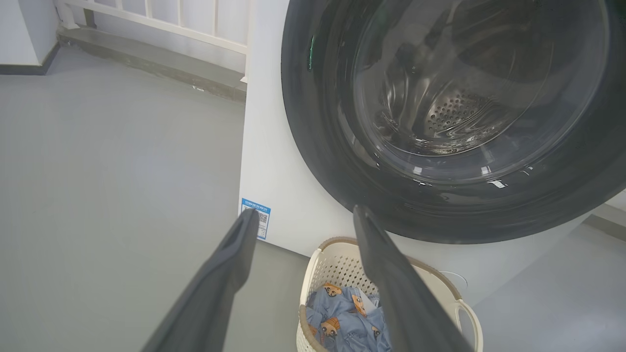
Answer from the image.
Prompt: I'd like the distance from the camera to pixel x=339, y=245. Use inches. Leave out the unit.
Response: 18.8

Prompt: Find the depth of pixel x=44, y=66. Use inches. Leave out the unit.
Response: 36.0

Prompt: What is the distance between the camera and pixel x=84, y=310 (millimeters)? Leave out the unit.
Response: 383

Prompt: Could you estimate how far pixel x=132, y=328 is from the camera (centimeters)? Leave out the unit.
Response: 38.1

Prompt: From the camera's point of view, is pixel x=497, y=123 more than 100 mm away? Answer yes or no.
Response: Yes.

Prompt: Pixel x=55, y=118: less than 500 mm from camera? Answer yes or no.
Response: No.

